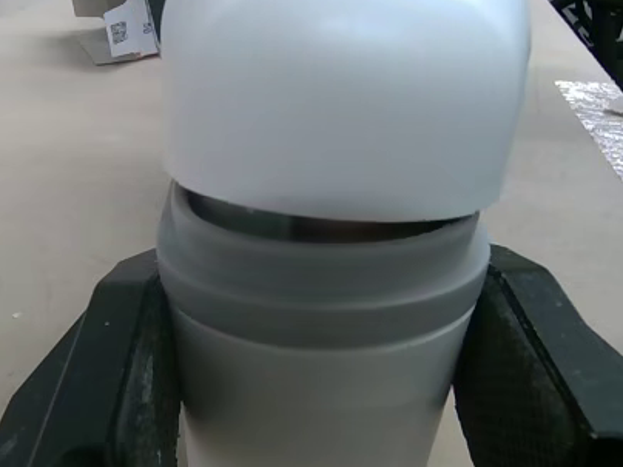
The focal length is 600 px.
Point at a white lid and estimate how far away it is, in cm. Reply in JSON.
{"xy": [344, 23], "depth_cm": 5.7}
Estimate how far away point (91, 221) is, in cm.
20.1
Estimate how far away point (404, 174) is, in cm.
6.0
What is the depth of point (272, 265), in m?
0.067
